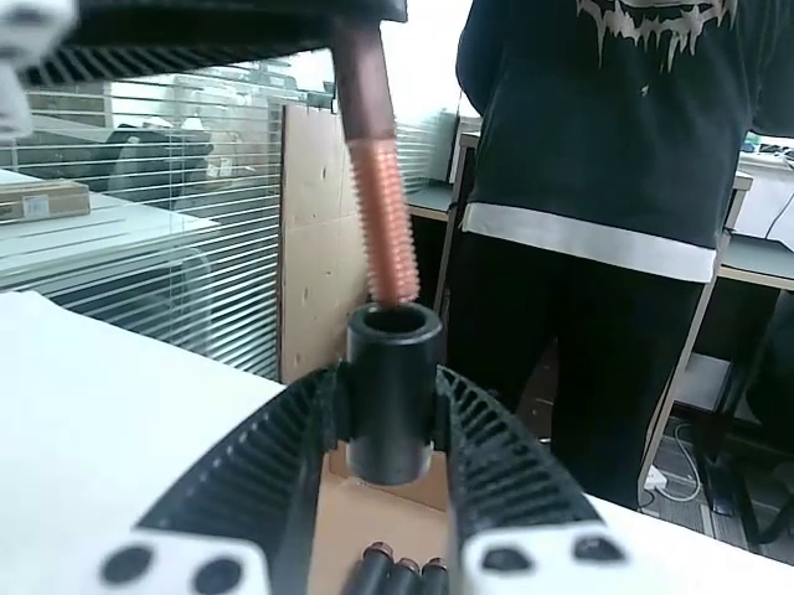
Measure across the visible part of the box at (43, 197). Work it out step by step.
Real span ≈ 5.2 cm
Edges: (42, 181), (45, 218)
Span in the image = sqrt((45 - 42)^2 + (218 - 181)^2) = 37 px
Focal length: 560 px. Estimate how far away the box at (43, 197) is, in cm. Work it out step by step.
Distance from the camera = focal length * real span / span in the image = 560 * 5.2 / 37 = 78.7 cm
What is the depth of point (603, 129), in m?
0.797
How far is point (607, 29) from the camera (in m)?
0.753
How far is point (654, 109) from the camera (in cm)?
77.1
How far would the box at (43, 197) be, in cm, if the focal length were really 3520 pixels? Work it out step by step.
Distance from the camera = focal length * real span / span in the image = 3520 * 5.2 / 37 = 494.7 cm
